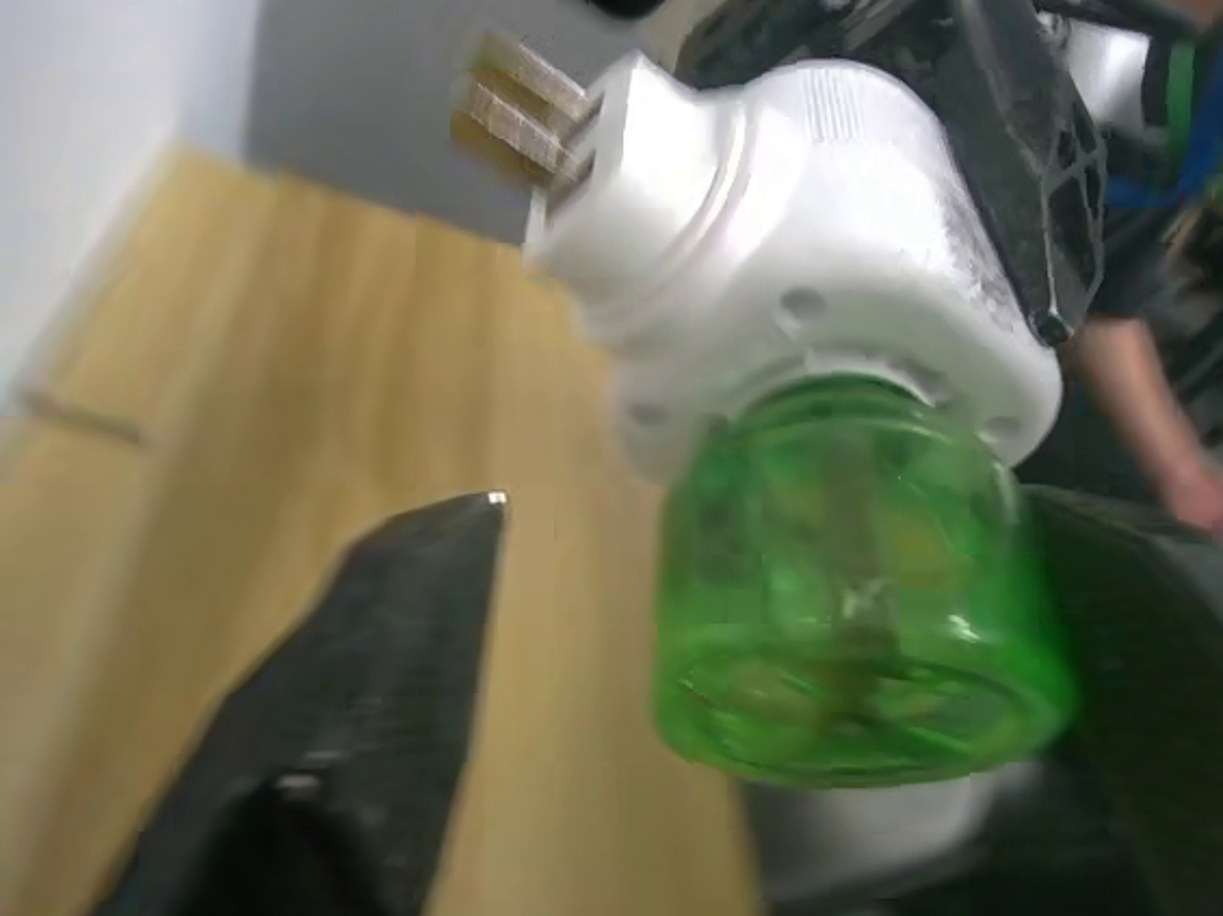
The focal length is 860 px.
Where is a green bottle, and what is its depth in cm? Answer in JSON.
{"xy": [862, 592], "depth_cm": 8.1}
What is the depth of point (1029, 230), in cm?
10.4
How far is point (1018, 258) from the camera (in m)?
0.103
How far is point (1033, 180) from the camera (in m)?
0.108
